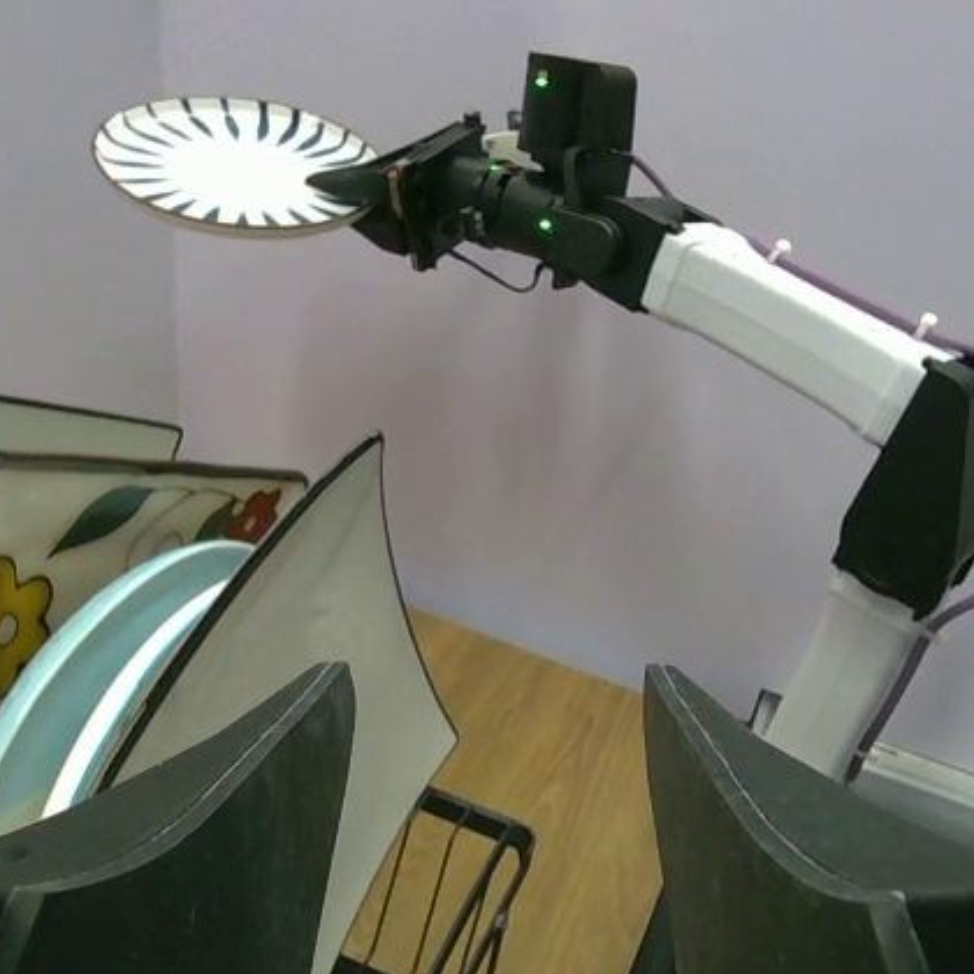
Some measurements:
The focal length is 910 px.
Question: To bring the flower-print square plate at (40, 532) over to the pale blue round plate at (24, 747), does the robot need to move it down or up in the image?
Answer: down

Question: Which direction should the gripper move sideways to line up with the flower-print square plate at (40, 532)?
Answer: left

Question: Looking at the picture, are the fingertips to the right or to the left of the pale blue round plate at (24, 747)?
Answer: right

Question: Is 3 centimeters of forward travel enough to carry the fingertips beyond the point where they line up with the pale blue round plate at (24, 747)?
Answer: no

